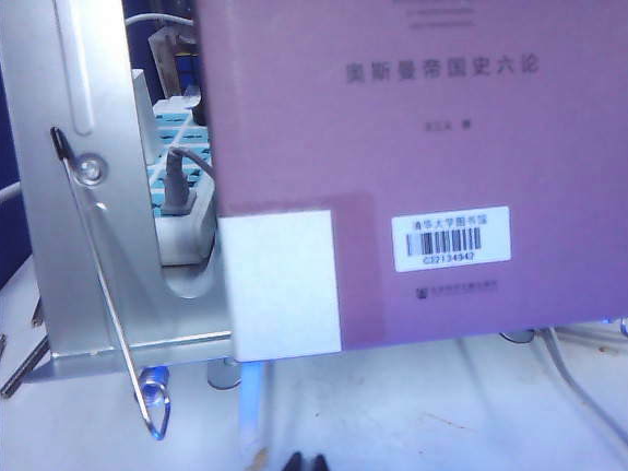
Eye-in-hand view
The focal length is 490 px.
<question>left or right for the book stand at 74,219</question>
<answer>That's left.</answer>
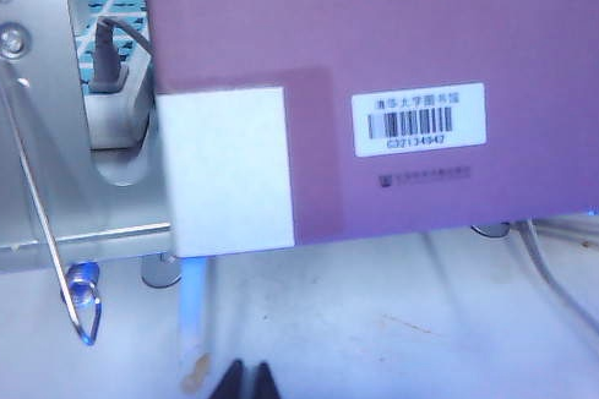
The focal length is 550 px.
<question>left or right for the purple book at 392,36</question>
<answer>That's right.</answer>
